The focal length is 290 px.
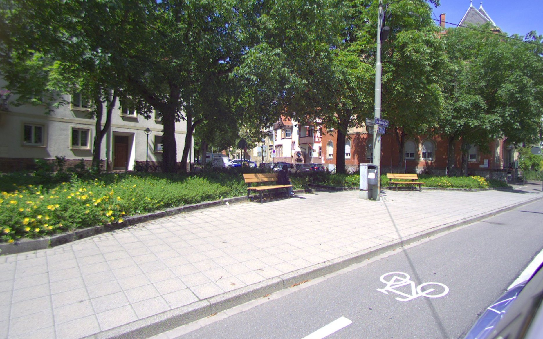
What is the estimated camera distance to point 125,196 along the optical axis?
5.95 metres

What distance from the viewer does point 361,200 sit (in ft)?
33.7

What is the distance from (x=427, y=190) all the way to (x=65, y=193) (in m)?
15.3

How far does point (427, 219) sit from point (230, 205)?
206 inches

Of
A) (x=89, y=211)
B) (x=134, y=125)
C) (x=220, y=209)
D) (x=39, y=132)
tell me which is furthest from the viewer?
(x=134, y=125)

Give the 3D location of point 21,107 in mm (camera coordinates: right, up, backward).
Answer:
(-17453, 4147, -19716)

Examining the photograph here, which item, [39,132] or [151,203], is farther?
[39,132]

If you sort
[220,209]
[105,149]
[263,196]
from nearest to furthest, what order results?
[220,209]
[263,196]
[105,149]

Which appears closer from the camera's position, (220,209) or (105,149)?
(220,209)

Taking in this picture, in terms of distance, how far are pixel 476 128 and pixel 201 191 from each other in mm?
20470

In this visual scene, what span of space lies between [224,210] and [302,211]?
6.72 feet

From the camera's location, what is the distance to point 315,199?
9.87 m

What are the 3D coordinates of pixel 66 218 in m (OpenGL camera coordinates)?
(-3.26, -0.76, -4.52)

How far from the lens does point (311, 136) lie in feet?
180

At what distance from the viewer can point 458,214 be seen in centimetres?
857

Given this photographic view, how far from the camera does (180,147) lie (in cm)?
2891

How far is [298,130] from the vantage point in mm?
58034

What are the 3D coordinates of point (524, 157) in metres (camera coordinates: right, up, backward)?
(30.15, 1.41, -34.96)

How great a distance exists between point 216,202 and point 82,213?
3.54 metres

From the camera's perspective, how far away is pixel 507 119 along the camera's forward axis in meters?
18.0

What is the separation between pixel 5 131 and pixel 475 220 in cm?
2632

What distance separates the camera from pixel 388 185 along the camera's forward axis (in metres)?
15.5

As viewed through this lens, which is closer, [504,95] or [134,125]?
[504,95]
